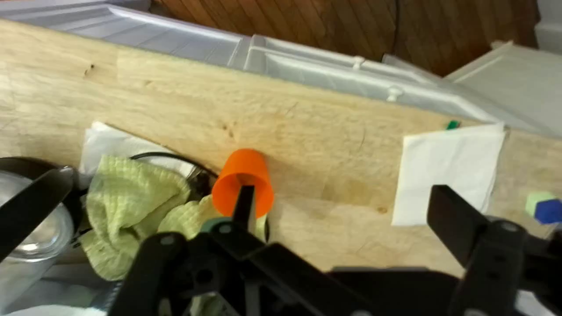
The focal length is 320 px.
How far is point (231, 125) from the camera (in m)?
0.445
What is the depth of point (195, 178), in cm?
46.4
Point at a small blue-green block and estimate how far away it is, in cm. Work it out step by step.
Position in the image: (544, 208)
Opposite edges: (543, 192), (543, 224)
Span in pixels = 224 − 192 = 32 px
True span ≈ 5.4 cm
Distance = focal length × true span ÷ span in pixels = 320 × 5.4 ÷ 32 = 54.0 cm
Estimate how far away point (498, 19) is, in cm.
122.3
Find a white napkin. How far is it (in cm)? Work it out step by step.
Position in the image: (448, 171)
Opposite edges: (397, 180), (496, 170)
Span in pixels = √((496 − 397)² + (180 − 170)²) = 100 px
True span ≈ 16.0 cm
Distance = focal length × true span ÷ span in pixels = 320 × 16.0 ÷ 100 = 51.2 cm
